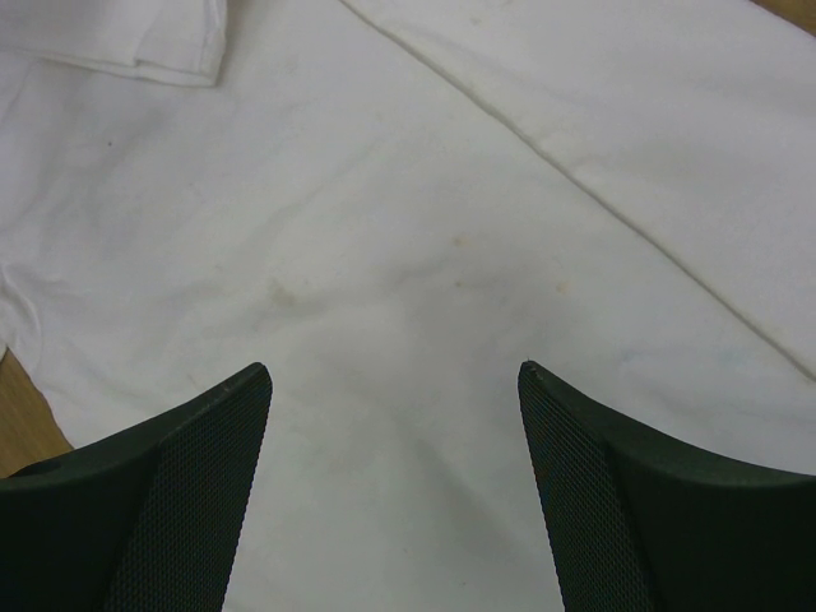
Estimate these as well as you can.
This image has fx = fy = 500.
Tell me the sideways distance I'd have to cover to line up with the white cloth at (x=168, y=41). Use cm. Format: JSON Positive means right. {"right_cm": -13.6}
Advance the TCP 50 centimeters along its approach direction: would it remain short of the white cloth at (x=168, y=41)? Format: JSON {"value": false}
